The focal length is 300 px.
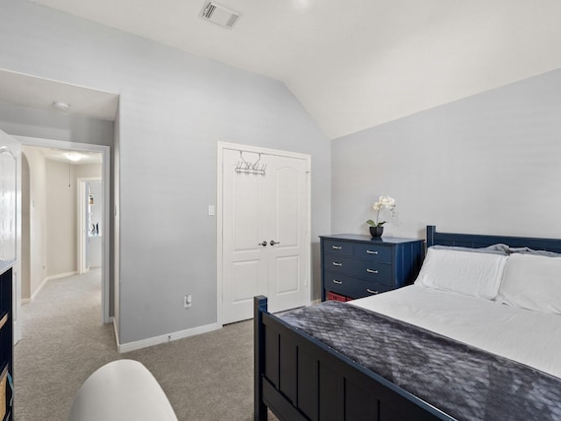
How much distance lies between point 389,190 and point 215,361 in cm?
263

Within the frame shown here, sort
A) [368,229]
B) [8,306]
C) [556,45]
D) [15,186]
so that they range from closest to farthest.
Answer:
[8,306], [556,45], [15,186], [368,229]

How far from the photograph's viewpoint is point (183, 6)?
253 centimetres

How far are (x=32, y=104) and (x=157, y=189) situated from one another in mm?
1530

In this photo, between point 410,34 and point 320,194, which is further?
point 320,194

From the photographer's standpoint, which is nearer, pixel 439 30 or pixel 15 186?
pixel 439 30

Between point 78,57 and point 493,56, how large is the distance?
3.55 metres

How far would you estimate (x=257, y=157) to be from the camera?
3702mm

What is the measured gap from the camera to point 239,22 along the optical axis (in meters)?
2.73

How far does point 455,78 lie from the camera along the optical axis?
9.13 ft

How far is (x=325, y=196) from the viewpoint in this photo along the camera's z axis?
4.37 metres

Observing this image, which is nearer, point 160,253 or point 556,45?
point 556,45

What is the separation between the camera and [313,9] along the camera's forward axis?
2.53 m

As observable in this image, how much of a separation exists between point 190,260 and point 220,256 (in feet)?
1.11

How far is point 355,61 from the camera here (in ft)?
10.3

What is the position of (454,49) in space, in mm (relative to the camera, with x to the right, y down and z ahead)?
(1505, -1392, 2568)

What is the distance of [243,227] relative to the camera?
3604 millimetres

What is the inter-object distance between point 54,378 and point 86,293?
2.80m

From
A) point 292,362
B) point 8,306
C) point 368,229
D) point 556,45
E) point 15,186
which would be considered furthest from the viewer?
point 368,229

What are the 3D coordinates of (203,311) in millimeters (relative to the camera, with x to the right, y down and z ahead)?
(-834, 1096, 3297)

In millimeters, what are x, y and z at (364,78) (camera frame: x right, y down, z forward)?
(926, -1455, 3292)

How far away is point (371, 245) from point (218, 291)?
176 cm

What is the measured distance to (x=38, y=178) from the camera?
17.1ft
